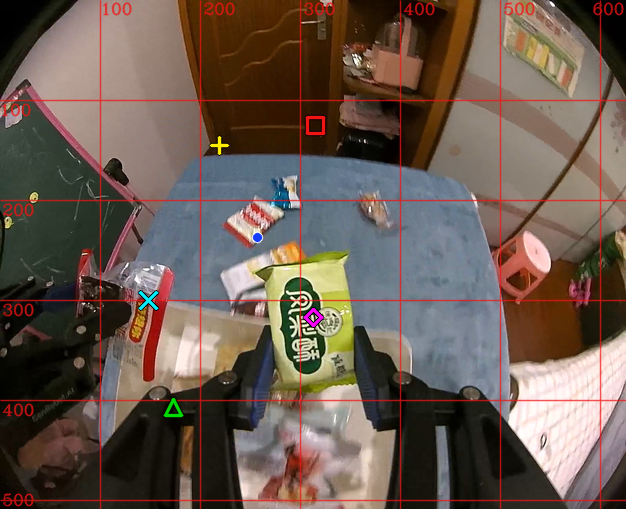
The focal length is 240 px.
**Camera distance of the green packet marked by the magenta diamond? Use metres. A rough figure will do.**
about 0.11 metres

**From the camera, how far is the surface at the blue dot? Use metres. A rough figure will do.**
about 0.37 metres

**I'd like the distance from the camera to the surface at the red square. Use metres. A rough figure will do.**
about 1.34 metres

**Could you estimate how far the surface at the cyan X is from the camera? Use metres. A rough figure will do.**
about 0.13 metres

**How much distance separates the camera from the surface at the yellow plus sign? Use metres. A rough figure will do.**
about 1.50 metres

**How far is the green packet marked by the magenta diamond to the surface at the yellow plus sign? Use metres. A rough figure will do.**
about 1.82 metres

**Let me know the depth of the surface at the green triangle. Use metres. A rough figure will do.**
about 0.06 metres

